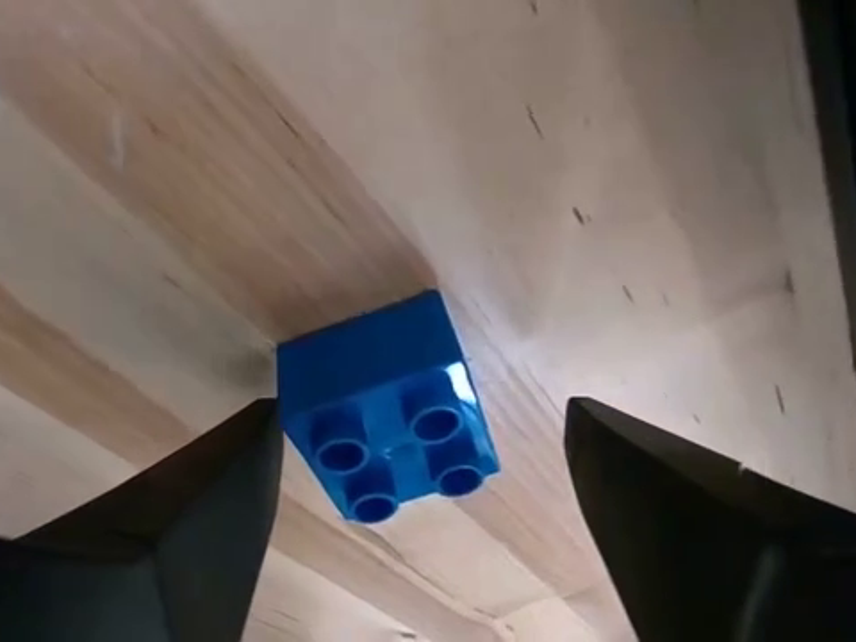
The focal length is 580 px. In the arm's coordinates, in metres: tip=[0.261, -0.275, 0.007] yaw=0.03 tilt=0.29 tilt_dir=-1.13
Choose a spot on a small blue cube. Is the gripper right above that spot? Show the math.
Small blue cube: pixel (389, 409)
Spot straight below the gripper: (432, 420)
Gap right in the picture ≈ -0.010 m
Gap up in the picture ≈ 0.013 m
Picture right, in the arm's axes = (cos(yaw), sin(yaw)) = (cos(0.03), sin(0.03)) = (1.000, 0.030)
Picture up, in the arm's axes = (-sin(yaw), cos(yaw)) = (-0.030, 1.000)
Move = gap right × picture right + gap up × picture up = -0.010 × (1.000, 0.030) + 0.013 × (-0.030, 1.000) = (-0.010, 0.013) m
New position = tip + move = (0.261, -0.275) + (-0.010, 0.013) = (0.251, -0.262) m
Length of the move = √((-0.010)² + 0.013²) = 0.016 m
Lined up (within 0.02 m)? 0.016 < 0.02, so yes
